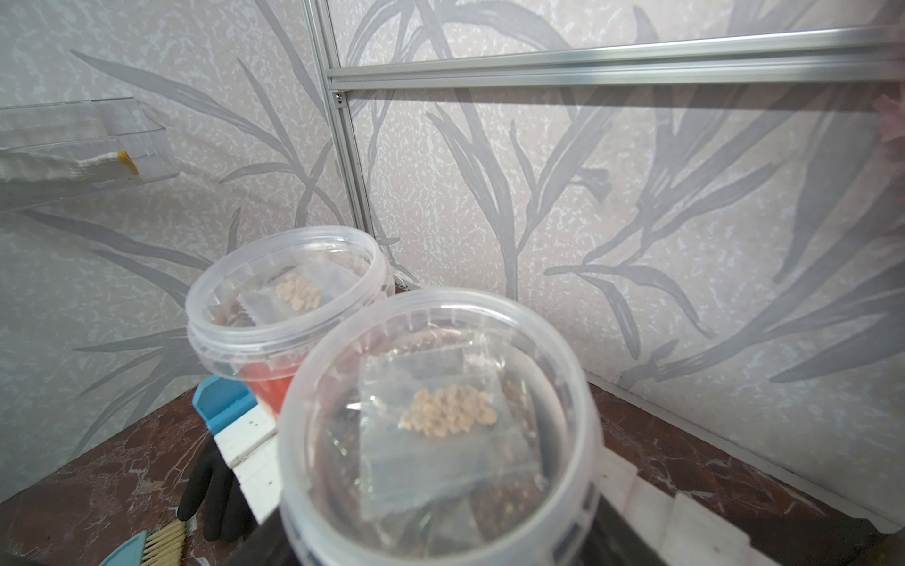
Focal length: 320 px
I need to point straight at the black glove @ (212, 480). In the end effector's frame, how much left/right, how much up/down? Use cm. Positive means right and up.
-28.4, -28.5

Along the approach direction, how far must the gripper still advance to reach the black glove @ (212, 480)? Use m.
0.183

